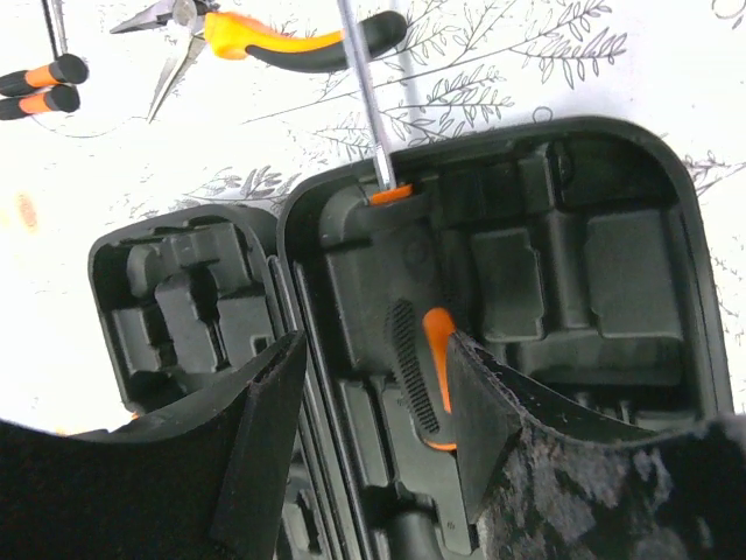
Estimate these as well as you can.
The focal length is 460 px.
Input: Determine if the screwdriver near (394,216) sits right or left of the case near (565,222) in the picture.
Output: left
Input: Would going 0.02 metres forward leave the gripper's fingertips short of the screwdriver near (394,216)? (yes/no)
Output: yes
